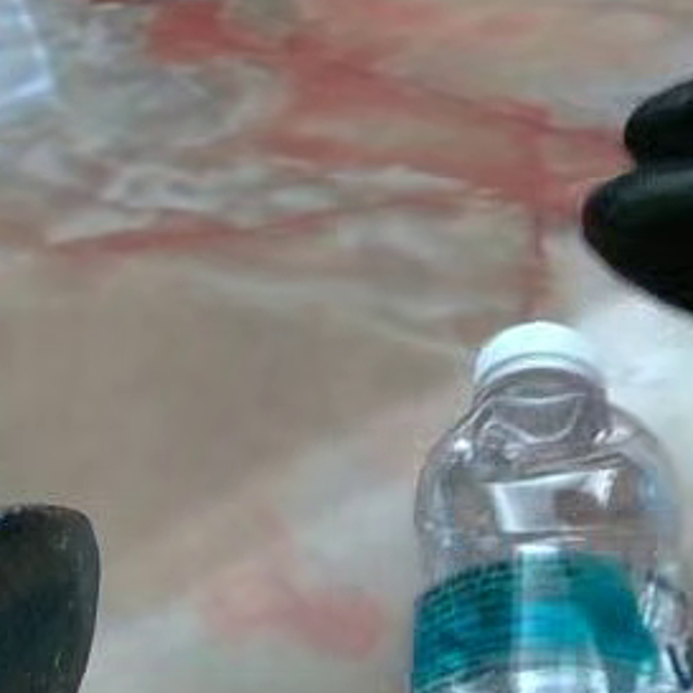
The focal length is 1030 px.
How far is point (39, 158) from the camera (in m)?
0.366
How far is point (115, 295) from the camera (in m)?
0.309
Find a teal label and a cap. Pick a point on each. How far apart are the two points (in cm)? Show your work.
Teal label: at (544, 607), depth: about 16.2 cm
Cap: at (539, 343), depth: about 20.3 cm
Offset across the image: about 4.7 cm
Depth offset = 20.3 - 16.2 = 4.1 cm
Total distance = sqrt(offset across the image^2 + depth offset^2) = sqrt(4.7^2 + 4.1^2) = 6.2 cm
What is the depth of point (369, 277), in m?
0.299
